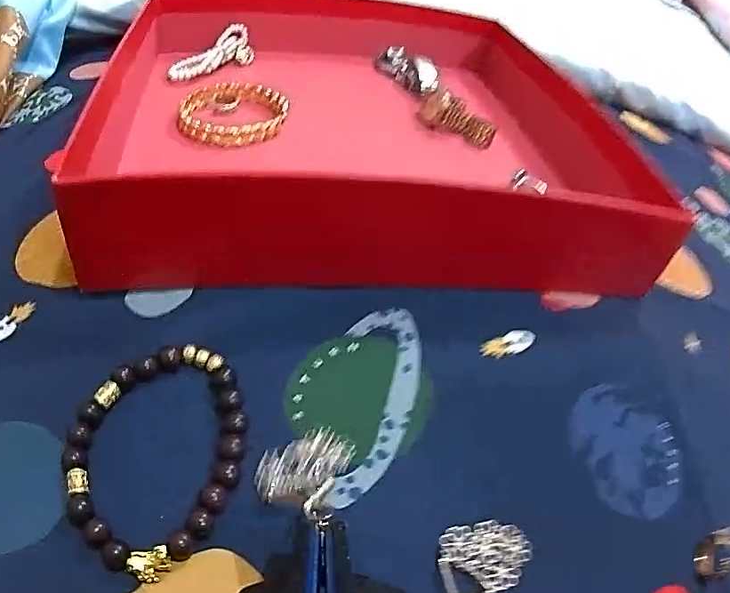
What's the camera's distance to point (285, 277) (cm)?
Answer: 19
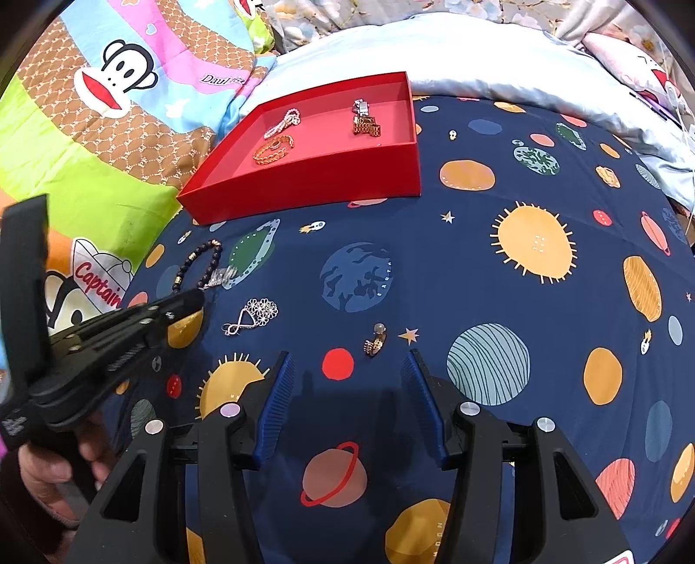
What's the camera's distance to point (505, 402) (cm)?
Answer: 12
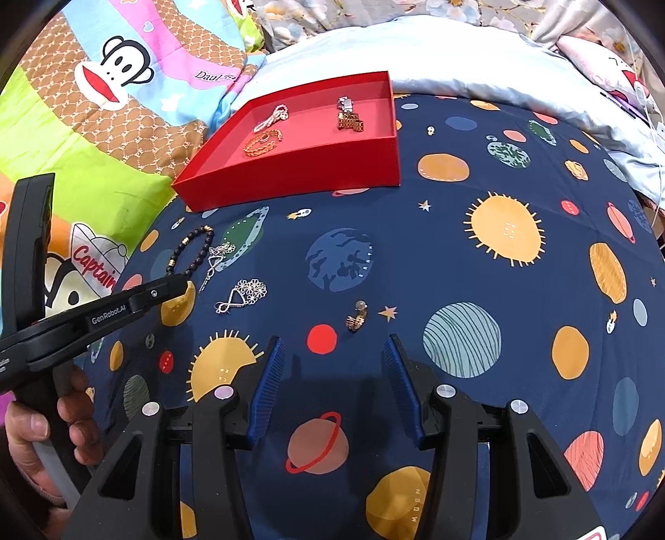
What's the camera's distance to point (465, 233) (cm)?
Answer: 17
